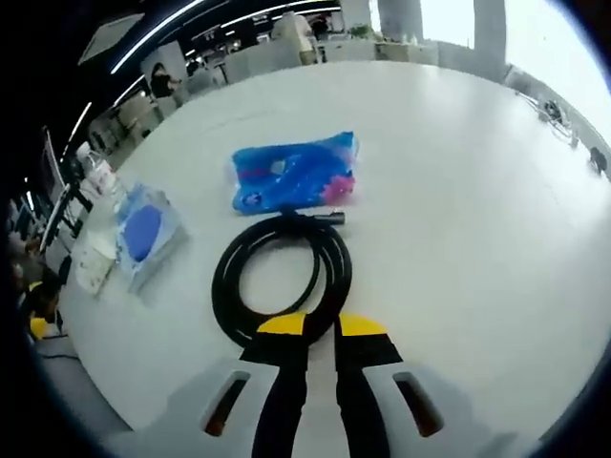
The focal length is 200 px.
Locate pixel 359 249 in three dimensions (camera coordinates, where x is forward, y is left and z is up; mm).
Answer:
(157, -33, -21)

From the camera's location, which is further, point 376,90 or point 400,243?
point 376,90

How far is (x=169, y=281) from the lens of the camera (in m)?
0.163

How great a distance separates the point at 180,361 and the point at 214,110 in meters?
0.641

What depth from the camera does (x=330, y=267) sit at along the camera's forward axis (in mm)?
136

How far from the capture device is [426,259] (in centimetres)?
14.1

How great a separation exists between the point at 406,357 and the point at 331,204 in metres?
0.144

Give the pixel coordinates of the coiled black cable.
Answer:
[274, 275]

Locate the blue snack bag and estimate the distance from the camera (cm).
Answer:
[294, 173], 20.4 cm

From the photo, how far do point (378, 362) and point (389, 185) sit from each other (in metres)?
0.167

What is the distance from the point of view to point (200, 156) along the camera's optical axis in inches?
12.18

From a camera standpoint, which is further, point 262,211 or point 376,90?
point 376,90

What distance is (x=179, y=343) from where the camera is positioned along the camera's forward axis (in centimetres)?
12.3

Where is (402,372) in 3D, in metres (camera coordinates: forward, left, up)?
(0.053, -0.030, -0.054)

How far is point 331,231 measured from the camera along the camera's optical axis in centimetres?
14.8

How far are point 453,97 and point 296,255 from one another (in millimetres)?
525

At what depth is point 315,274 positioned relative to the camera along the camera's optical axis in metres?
0.143

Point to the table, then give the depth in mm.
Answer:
[458, 229], 150 mm

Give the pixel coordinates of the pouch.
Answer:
[140, 233]

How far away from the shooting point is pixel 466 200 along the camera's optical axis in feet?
0.546

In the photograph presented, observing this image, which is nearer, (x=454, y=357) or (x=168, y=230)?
(x=454, y=357)
